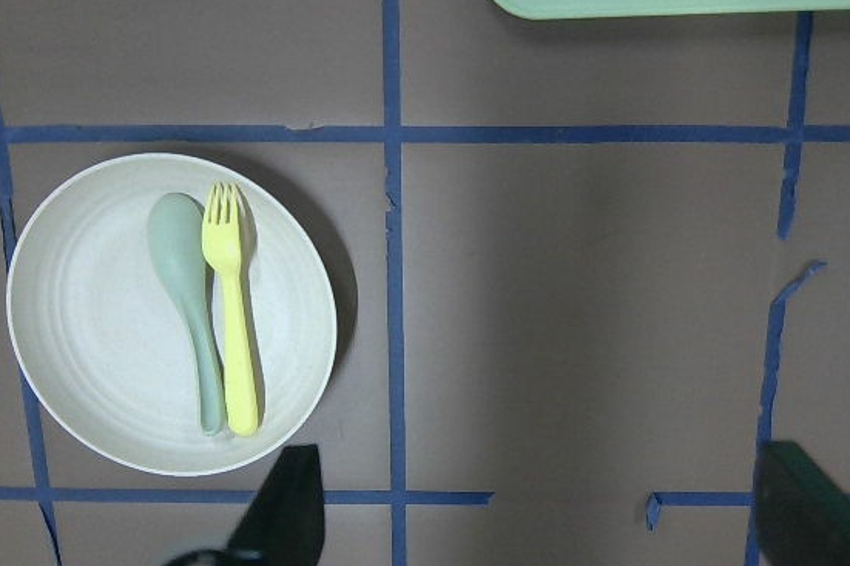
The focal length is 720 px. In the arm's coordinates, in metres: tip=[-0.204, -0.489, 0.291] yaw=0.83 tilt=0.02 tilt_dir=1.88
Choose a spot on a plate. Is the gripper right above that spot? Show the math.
Plate: pixel (85, 323)
Going straight down, the gripper lands at: (508, 261)
Offset right in the image ≈ -0.266 m
Offset up in the image ≈ -0.034 m
Image right, in the arm's axes = (cos(yaw), sin(yaw)) = (cos(0.83), sin(0.83)) = (0.675, 0.738)
Image up, in the arm's axes = (-sin(yaw), cos(yaw)) = (-0.738, 0.675)
Move = offset right · image right + offset up · image up = -0.266 · (0.675, 0.738) + (-0.034) · (-0.738, 0.675) = (-0.154, -0.219) m
New position = tip + move = (-0.204, -0.489) + (-0.154, -0.219) = (-0.358, -0.708) m
Distance to move = √((-0.154)² + (-0.219)²) = 0.268 m
Lined up (within 0.02 m)? 0.268 ≥ 0.02, so no
